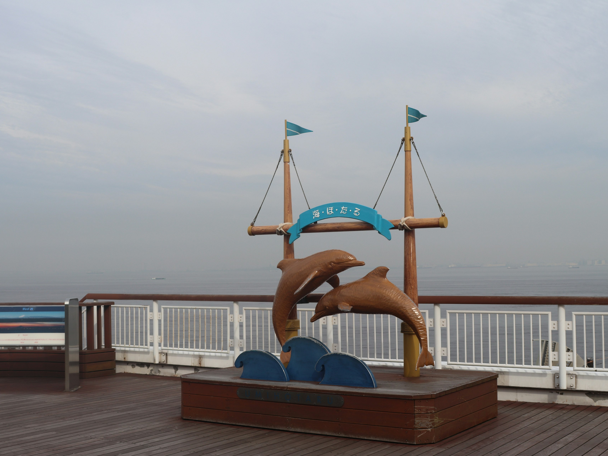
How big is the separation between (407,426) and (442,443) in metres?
0.31

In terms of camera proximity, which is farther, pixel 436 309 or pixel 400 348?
pixel 400 348

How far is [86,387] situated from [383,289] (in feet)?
14.3

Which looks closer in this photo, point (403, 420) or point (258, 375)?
point (403, 420)

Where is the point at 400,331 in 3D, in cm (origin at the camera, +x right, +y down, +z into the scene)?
(103, 111, 618)

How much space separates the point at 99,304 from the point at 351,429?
4786 mm

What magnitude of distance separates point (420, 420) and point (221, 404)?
192 centimetres

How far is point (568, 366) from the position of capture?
703 centimetres

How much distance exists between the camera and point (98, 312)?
27.3 feet

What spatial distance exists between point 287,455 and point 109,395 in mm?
3398

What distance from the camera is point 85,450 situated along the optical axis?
4.57 metres

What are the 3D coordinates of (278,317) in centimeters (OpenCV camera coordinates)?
(-27, 96, 622)

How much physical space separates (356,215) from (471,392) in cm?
213

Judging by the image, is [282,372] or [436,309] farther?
[436,309]

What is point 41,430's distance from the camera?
5.26 meters

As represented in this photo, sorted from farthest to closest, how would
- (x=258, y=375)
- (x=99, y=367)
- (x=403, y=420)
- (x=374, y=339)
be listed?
(x=99, y=367) > (x=374, y=339) > (x=258, y=375) > (x=403, y=420)

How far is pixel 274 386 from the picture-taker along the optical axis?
5.22m

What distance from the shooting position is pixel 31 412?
606 centimetres

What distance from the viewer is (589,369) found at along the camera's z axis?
5.89 m

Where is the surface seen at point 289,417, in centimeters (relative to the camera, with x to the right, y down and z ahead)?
(-13, 168, 513)

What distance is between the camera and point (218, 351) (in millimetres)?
7899

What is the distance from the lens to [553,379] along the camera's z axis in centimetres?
604

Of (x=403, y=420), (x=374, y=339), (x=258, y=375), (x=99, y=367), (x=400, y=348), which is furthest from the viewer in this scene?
(x=400, y=348)
